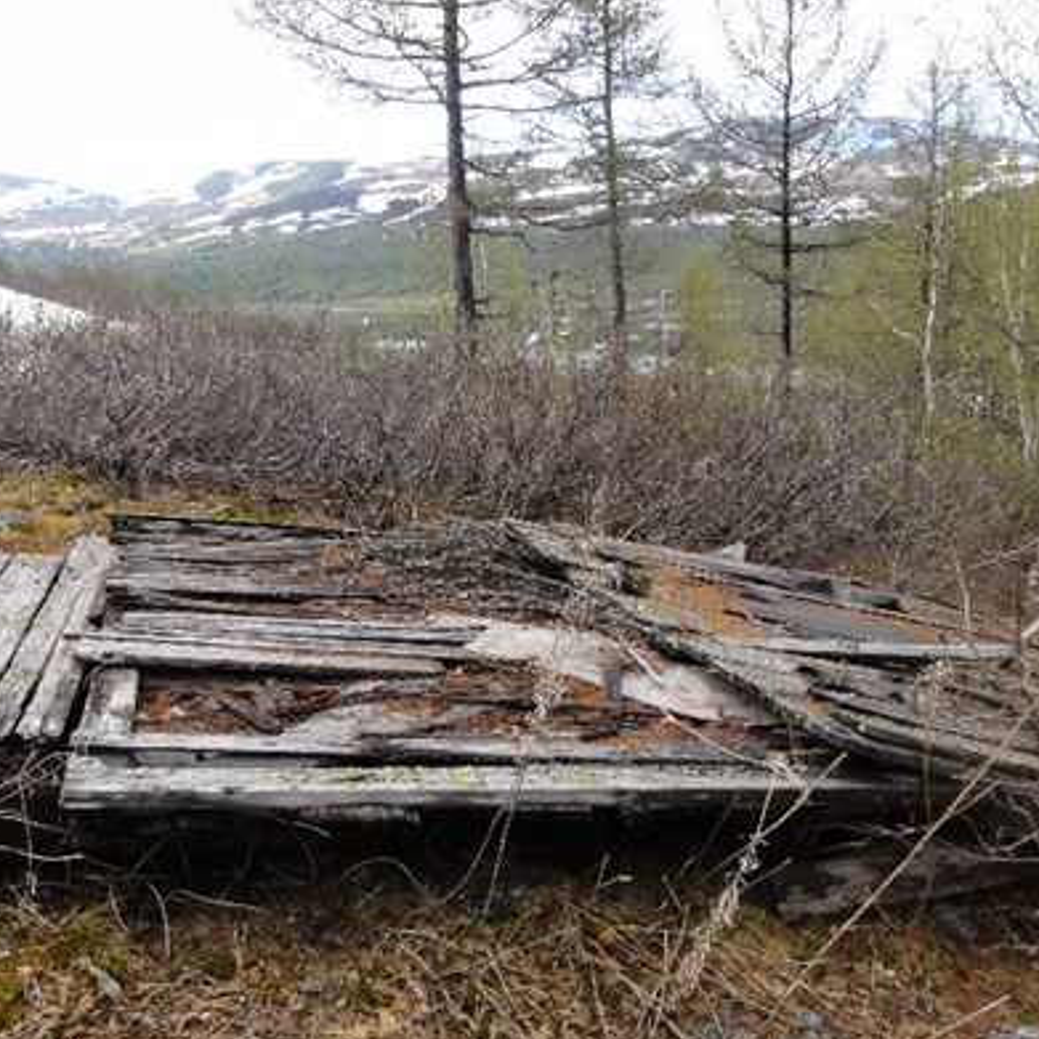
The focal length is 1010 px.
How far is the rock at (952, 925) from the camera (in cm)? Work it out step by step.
Edge pixels: (925, 915), (978, 928)
Physical size ≈ 18.7 cm
Size in pixels = √((978 − 925)² + (928 − 915)²) = 55 px
Distance = focal length × physical size / size in pixels = 1010 × 18.7 / 55 = 343.4 cm
